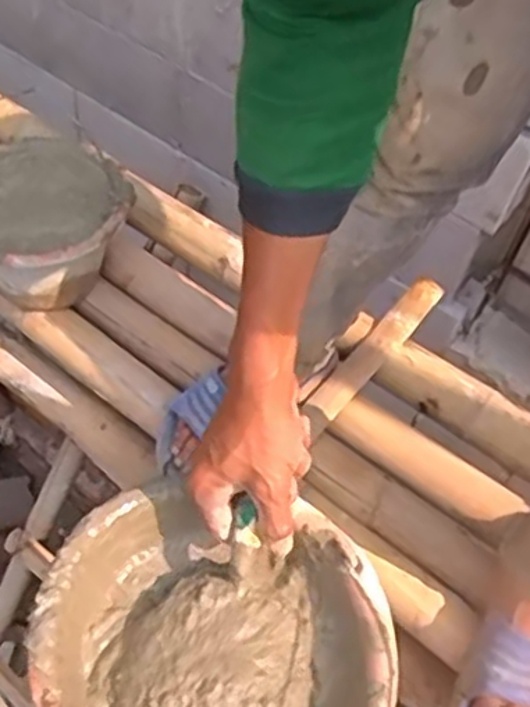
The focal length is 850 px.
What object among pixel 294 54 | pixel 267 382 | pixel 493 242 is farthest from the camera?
pixel 493 242

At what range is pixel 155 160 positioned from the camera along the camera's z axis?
1.67m

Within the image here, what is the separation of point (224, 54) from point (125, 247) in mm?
380

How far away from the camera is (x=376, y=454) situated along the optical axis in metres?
1.13

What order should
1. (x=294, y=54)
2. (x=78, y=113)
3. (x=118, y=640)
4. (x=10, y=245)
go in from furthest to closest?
1. (x=78, y=113)
2. (x=10, y=245)
3. (x=118, y=640)
4. (x=294, y=54)

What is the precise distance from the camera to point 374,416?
1.14 meters

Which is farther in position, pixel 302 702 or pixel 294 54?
pixel 302 702

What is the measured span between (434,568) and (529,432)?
22.2 cm

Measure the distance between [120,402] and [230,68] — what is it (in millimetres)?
612

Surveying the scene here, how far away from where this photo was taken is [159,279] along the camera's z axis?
1.27 m

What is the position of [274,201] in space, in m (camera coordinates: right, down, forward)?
(0.004, -0.096, 0.533)

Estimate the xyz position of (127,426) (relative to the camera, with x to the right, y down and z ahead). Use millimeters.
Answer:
(-210, 109, 1261)

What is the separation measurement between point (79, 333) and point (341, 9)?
2.688ft

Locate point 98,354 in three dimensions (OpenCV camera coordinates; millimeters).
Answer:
(-238, 0, 1176)

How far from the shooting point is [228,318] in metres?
1.23

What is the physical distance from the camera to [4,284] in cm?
114.1

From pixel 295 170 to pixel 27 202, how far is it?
75.0 centimetres

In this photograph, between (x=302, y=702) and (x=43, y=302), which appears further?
(x=43, y=302)

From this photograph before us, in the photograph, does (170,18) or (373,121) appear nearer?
(373,121)

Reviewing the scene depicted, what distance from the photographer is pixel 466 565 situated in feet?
3.36

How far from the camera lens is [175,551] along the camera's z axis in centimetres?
69.3

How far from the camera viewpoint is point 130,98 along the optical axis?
1651mm

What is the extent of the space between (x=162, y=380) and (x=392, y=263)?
1.303 ft
